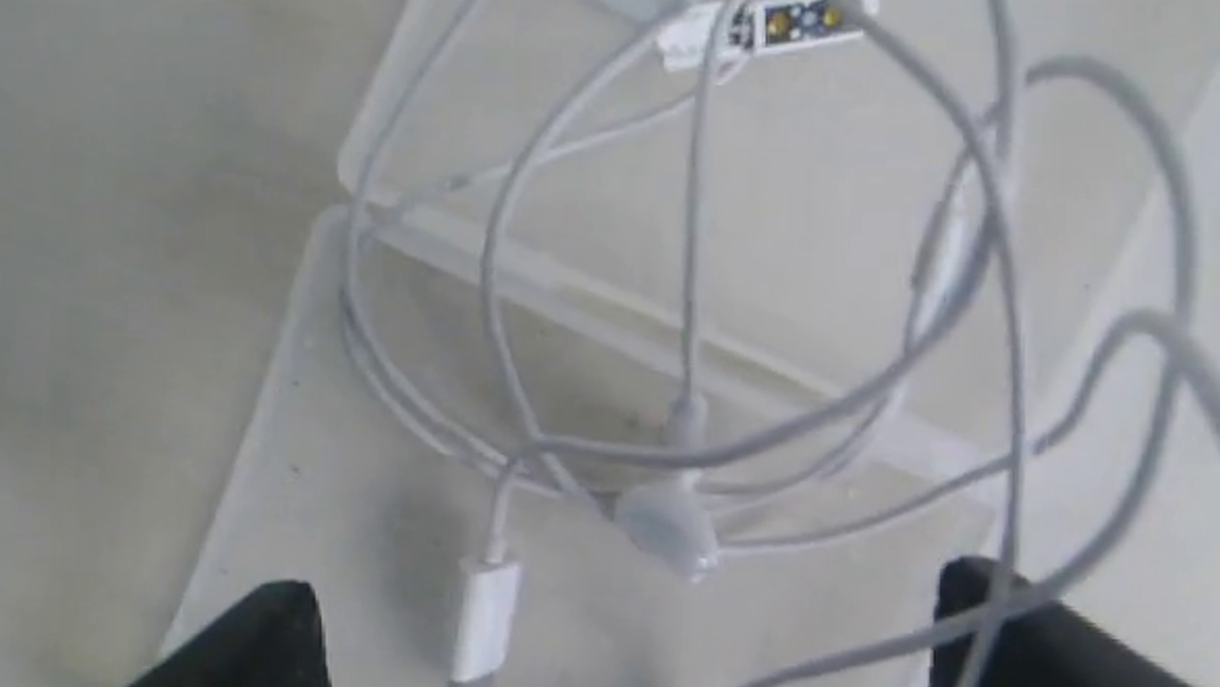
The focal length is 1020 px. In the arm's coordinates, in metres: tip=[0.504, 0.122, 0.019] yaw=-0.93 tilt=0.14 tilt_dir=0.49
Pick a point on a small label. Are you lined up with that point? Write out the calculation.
Small label: at (781, 25)
Where the gripper would land: (612, 528)
Offset right in the image ~ 0.022 m
Offset up in the image ~ 0.073 m
Image right, in the arm's axes = (cos(yaw), sin(yaw)) = (cos(-0.93), sin(-0.93)) = (0.598, -0.802)
Image up, in the arm's axes = (-sin(yaw), cos(yaw)) = (0.802, 0.598)
Move = offset right * image right + offset up * image up = 0.022 * (0.598, -0.802) + 0.073 * (0.802, 0.598) = (0.072, 0.026) m
Goal = tip + move = (0.504, 0.122) + (0.072, 0.026) = (0.576, 0.148) m
Distance to move = sqrt(0.072**2 + 0.026**2) = 0.077 m
Lined up (within 0.02 m)? 0.077 >= 0.02, so no
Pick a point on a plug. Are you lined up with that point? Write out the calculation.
Plug: at (480, 634)
Where the gripper would land: (612, 528)
Offset right in the image ~ -0.020 m
Offset up in the image ~ -0.018 m
Image right, in the arm's axes = (cos(yaw), sin(yaw)) = (cos(-0.93), sin(-0.93)) = (0.598, -0.802)
Image up, in the arm's axes = (-sin(yaw), cos(yaw)) = (0.802, 0.598)
Move = offset right * image right + offset up * image up = -0.020 * (0.598, -0.802) + (-0.018) * (0.802, 0.598) = (-0.026, 0.005) m
Goal = tip + move = (0.504, 0.122) + (-0.026, 0.005) = (0.478, 0.127) m
Distance to move = sqrt((-0.026)**2 + 0.005**2) = 0.026 m
Lined up (within 0.02 m)? 0.026 >= 0.02, so no
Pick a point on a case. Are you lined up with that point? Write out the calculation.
Case: at (285, 526)
Where the gripper would land: (612, 528)
Offset right in the image ~ -0.049 m
Offset up in the image ~ -0.001 m
Image right, in the arm's axes = (cos(yaw), sin(yaw)) = (cos(-0.93), sin(-0.93)) = (0.598, -0.802)
Image up, in the arm's axes = (-sin(yaw), cos(yaw)) = (0.802, 0.598)
Move = offset right * image right + offset up * image up = -0.049 * (0.598, -0.802) + (-0.001) * (0.802, 0.598) = (-0.030, 0.039) m
Goal = tip + move = (0.504, 0.122) + (-0.030, 0.039) = (0.474, 0.161) m
Distance to move = sqrt((-0.030)**2 + 0.039**2) = 0.049 m
Lined up (within 0.02 m)? 0.049 >= 0.02, so no
